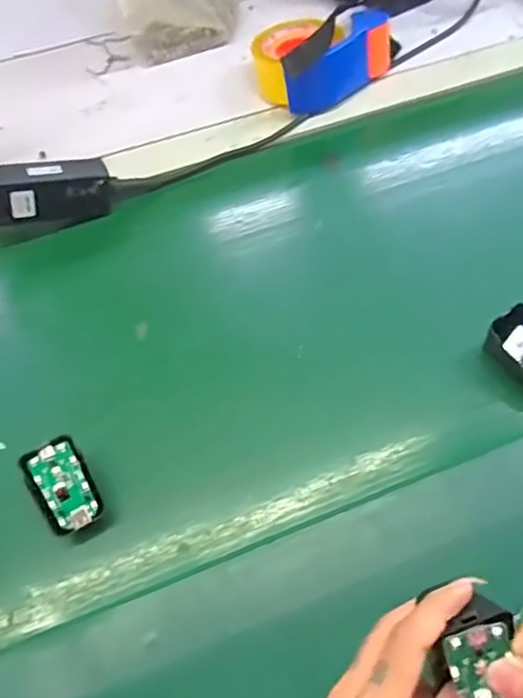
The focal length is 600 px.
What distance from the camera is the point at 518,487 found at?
44.8cm

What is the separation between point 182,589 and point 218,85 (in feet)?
1.921

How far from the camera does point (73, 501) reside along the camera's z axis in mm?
455

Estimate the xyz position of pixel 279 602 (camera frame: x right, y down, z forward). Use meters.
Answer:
(0.013, 0.180, 0.425)

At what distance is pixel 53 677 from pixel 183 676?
8.6cm

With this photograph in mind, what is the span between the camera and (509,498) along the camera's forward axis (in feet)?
1.458

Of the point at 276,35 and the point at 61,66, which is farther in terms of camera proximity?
the point at 61,66

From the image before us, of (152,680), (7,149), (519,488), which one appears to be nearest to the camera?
(152,680)

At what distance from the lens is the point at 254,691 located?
0.406 metres

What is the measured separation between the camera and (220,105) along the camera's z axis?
72.2cm

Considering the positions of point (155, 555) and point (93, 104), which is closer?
point (155, 555)

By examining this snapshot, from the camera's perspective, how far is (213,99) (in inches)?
28.63

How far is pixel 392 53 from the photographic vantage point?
70.5 centimetres

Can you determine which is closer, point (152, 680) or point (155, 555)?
point (152, 680)

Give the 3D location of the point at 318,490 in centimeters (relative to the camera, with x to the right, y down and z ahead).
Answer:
(4.5, 11.0, 46.6)

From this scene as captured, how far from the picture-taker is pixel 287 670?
1.349 feet

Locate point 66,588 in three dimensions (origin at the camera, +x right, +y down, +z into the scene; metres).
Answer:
(-0.142, 0.175, 0.447)

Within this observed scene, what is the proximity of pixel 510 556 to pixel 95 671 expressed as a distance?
29.7cm

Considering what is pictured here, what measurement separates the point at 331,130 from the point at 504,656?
62.2 centimetres

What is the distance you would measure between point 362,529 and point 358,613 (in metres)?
0.058

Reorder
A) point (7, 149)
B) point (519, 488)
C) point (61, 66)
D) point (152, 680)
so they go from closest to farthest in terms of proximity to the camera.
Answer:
point (152, 680) < point (519, 488) < point (7, 149) < point (61, 66)

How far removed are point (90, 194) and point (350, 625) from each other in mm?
454

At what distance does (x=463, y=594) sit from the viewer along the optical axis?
0.961 ft
